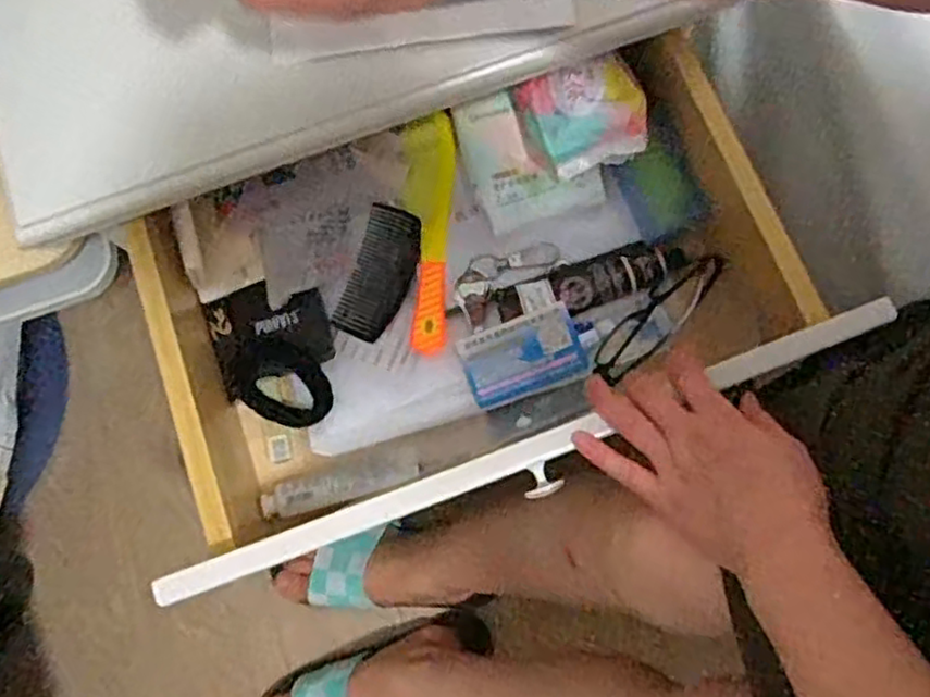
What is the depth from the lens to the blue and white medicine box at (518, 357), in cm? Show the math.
Edge pixels: (466, 381), (580, 339)
Physical size across the line of sight: about 9.2 cm
Size in the image = sqrt((580 - 466)^2 + (381 - 339)^2) = 121 px
Focal length: about 770 px
Distance = focal length * physical size / size in the image = 770 * 9.2 / 121 = 58.5 cm
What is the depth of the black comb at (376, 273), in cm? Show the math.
Edge pixels: (405, 209), (357, 340)
Physical size across the line of sight: about 10.8 cm
Size in the image = sqrt((405 - 357)^2 + (340 - 209)^2) = 140 px
Distance = focal length * physical size / size in the image = 770 * 10.8 / 140 = 59.4 cm
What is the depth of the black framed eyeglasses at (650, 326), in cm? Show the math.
Edge pixels: (595, 374), (724, 262)
Physical size across the line of sight: about 13.1 cm
Size in the image = sqrt((724 - 595)^2 + (374 - 262)^2) = 171 px
Distance = focal length * physical size / size in the image = 770 * 13.1 / 171 = 59.0 cm
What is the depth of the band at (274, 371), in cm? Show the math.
Edge pixels: (231, 387), (331, 387)
Physical size across the line of sight: about 7.5 cm
Size in the image = 331 - 231 = 100 px
Distance = focal length * physical size / size in the image = 770 * 7.5 / 100 = 57.8 cm
